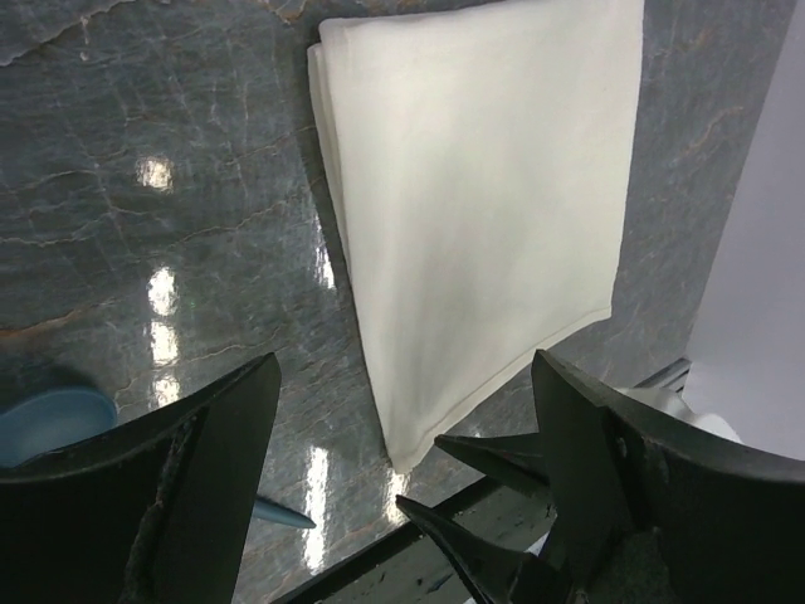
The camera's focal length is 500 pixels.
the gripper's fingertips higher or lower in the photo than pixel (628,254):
lower
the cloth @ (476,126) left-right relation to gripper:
right
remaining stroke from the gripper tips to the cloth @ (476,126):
15.8 cm
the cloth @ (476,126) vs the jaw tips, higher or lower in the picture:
higher
